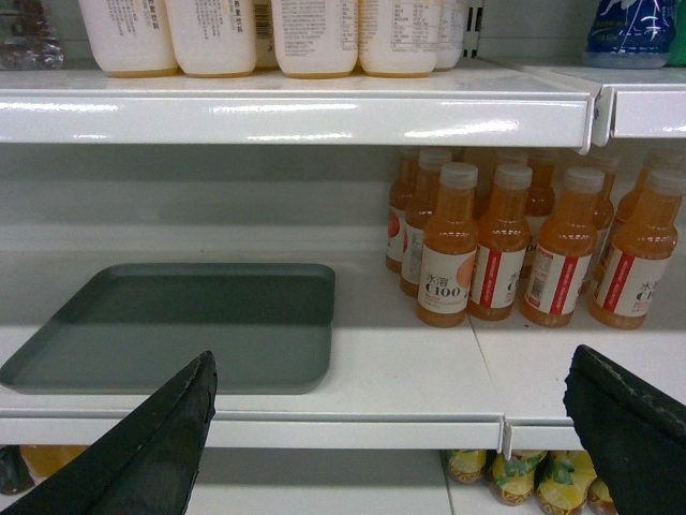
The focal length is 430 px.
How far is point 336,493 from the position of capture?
0.645 meters

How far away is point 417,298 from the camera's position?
0.547m

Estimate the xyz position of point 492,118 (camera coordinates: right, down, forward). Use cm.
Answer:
(9.2, -9.5, 27.4)

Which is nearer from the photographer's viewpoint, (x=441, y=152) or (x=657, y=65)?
(x=657, y=65)

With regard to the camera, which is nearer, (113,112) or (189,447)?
(189,447)

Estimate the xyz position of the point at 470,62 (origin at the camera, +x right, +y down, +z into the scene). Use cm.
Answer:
(14.2, -24.0, 50.3)

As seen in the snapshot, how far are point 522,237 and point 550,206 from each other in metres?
0.078

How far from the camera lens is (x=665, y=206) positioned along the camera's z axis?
1.559 feet

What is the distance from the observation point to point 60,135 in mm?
279

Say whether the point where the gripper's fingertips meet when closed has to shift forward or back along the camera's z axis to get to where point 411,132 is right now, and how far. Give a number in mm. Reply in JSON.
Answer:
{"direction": "forward", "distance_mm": 178}

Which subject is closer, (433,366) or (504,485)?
(433,366)

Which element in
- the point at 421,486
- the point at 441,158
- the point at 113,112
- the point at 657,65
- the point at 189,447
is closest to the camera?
the point at 189,447

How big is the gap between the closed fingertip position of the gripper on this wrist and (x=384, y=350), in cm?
40.5

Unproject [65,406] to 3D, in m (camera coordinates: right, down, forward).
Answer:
(-0.282, 0.140, 0.425)

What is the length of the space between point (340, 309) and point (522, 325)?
23.3 centimetres

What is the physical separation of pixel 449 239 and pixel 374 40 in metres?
0.236

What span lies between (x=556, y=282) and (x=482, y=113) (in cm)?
30.9

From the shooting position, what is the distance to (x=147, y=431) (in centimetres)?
7.2

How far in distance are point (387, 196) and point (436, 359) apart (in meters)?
0.273

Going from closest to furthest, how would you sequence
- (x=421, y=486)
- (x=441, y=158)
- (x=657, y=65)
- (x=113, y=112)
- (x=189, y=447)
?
(x=189, y=447), (x=113, y=112), (x=657, y=65), (x=441, y=158), (x=421, y=486)

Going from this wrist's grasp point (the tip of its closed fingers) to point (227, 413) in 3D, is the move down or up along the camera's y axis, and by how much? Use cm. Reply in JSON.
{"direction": "down", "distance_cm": 12.0}

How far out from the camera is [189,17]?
30.8 centimetres

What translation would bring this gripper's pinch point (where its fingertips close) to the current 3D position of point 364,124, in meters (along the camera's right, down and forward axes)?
(0.001, -0.114, 0.176)

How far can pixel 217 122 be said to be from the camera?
0.275m

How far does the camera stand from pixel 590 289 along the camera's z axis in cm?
57.7

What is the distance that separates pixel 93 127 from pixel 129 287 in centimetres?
38.3

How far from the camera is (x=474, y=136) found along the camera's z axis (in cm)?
27.9
